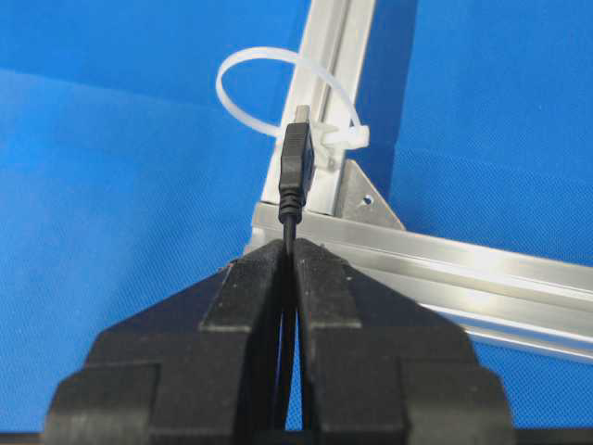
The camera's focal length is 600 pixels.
i need the depth for the spot at <506, 206>
[A] 0.174m
[B] 0.270m
[C] 0.651m
[D] 0.419m
B
Of the two, the spot at <361, 286> and the spot at <202, 204>, which one is farther back?
[A] the spot at <202, 204>
[B] the spot at <361, 286>
A
Quick one: depth of the spot at <57, 334>?
[A] 0.168m
[B] 0.240m
B
If I'm looking through this camera, how far away is the spot at <509, 342>?
[A] 0.432m
[B] 0.229m
B
